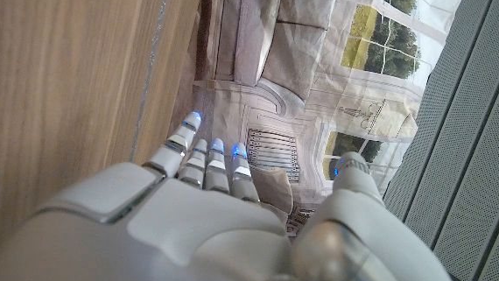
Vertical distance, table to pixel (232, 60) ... 13 cm
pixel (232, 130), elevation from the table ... 18 cm
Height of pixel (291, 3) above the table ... 25 cm
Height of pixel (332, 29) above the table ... 38 cm
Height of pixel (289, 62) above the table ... 30 cm
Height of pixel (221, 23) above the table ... 8 cm
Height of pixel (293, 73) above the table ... 32 cm
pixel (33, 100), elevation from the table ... 0 cm
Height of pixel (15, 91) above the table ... 0 cm
